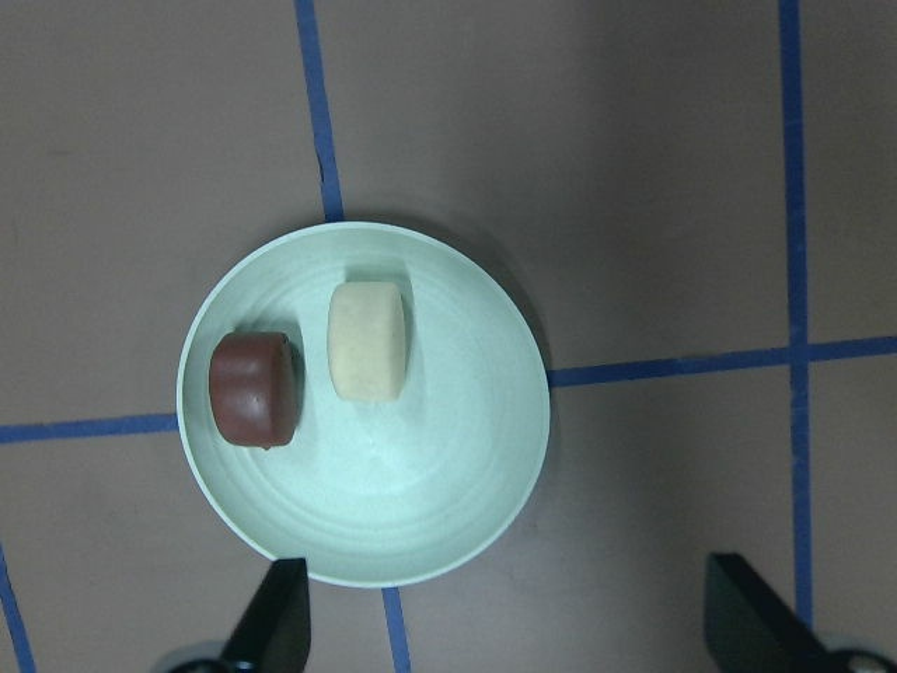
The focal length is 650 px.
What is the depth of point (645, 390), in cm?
36.1
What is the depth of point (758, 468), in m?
0.37
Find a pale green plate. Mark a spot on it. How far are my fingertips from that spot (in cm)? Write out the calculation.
Where the fingertips would meet: at (502, 571), depth ≈ 16.0 cm
Pale green plate: at (390, 491), depth ≈ 37.6 cm
Ahead = object depth - fingertip depth = 37.6 - 16.0 = 21.6 cm
Right of the fingertips ≈ -4.9 cm
Down from the fingertips ≈ 3.2 cm
Distance = √(ahead² + right² + down²) = √(21.6² + (-4.9)² + 3.2²) = 22.4 cm
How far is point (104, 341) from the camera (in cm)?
37.2
